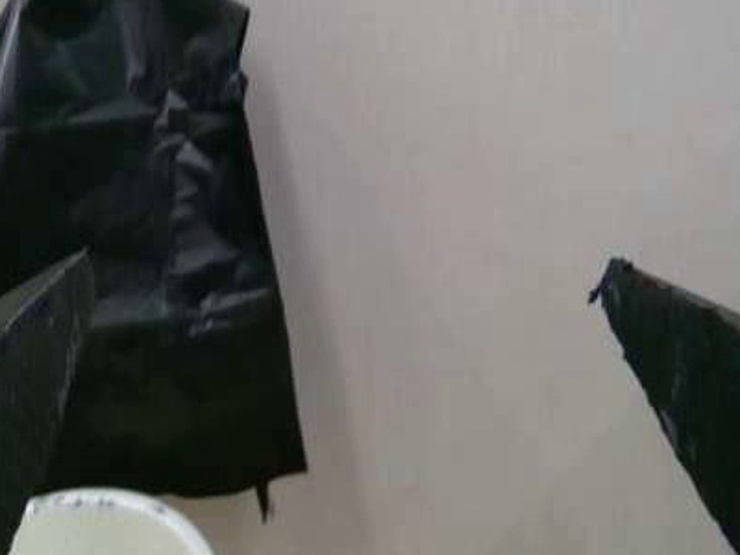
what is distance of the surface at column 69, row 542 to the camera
39.8 cm.

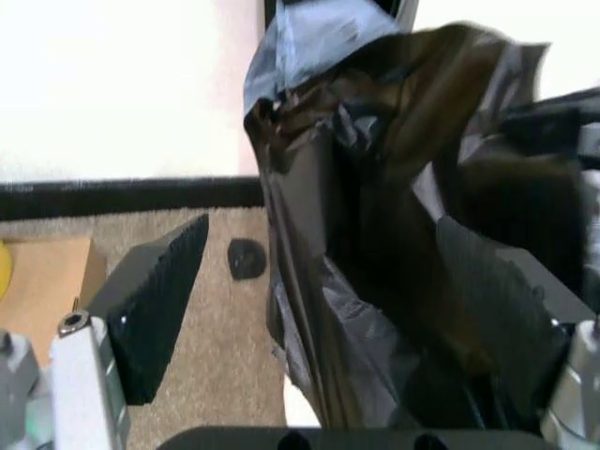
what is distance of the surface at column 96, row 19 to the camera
32.6 cm.

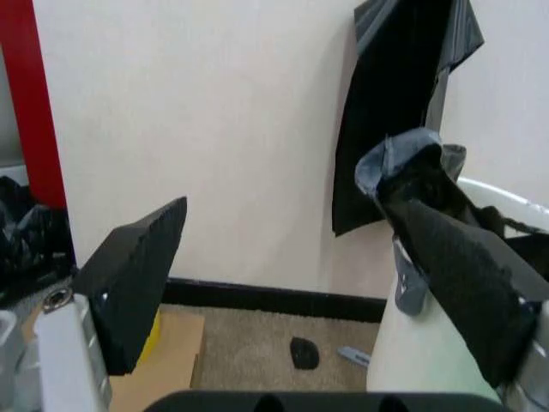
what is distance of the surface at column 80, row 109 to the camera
46.6 cm.

